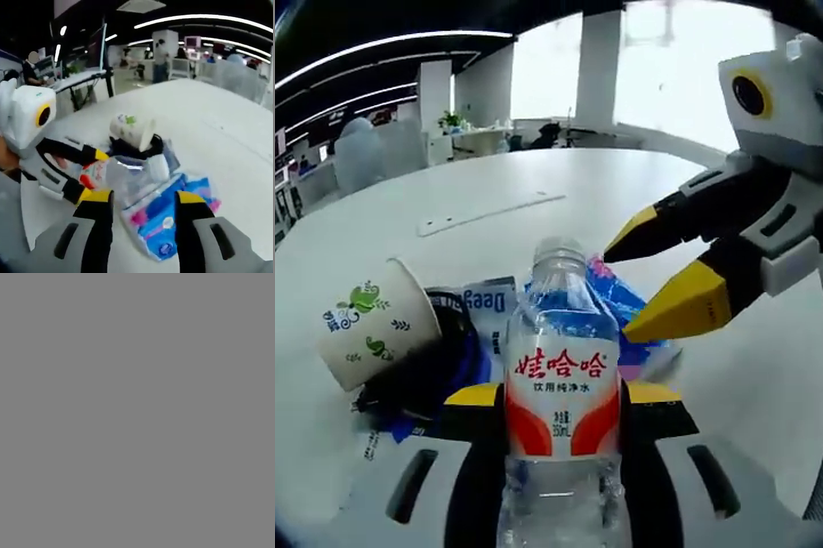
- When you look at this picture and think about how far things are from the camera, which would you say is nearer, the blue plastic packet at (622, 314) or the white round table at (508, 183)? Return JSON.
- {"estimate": "blue plastic packet"}
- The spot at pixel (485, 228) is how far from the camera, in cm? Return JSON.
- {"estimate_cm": 35.5}
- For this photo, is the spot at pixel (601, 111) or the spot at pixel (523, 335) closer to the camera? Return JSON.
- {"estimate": "spot at pixel (523, 335)"}
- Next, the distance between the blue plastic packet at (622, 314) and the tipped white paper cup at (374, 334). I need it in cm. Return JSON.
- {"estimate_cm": 16.5}
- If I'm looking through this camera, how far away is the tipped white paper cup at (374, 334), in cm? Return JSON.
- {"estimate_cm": 11.1}
